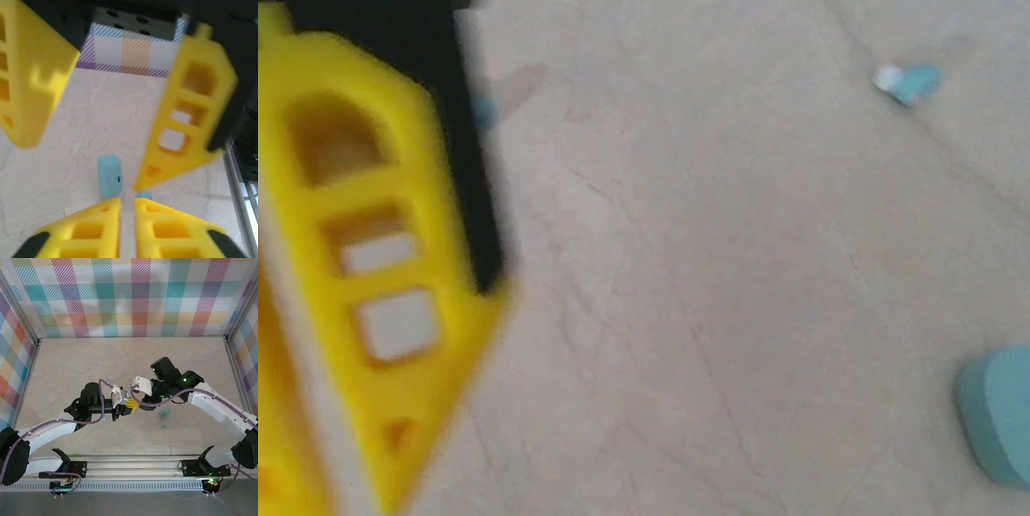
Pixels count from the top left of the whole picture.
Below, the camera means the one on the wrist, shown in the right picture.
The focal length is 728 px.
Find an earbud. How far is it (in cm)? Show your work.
Position in the image: (908, 83)
Endpoints: (878, 87), (938, 83)
Span in pixels = √((938 - 878)² + (87 - 83)²) = 60 px
Physical span ≈ 2.6 cm
Depth = focal length · physical span / span in pixels = 728 · 2.6 / 60 = 31.5 cm
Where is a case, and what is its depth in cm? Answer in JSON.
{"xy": [1025, 419], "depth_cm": 28.5}
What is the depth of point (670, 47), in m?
0.338
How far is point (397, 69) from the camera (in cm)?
7.8
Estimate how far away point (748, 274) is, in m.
0.316
